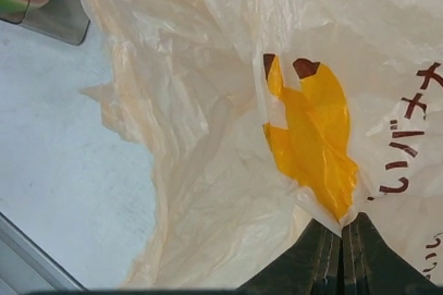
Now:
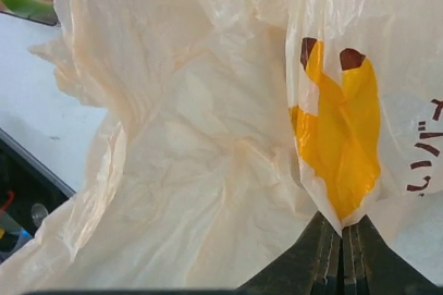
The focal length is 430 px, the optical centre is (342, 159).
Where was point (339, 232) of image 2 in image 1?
on the gripper
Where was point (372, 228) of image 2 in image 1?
on the gripper
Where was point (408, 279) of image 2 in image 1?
on the gripper
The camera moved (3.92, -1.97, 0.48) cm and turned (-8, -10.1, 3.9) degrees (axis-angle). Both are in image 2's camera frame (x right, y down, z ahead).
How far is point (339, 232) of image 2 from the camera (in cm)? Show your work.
Match in image 1: it moves with the camera, so can't triangulate
Estimated depth ≈ 11.9 cm
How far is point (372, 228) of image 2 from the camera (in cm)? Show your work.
Match in image 1: it moves with the camera, so can't triangulate
Estimated depth ≈ 12.1 cm
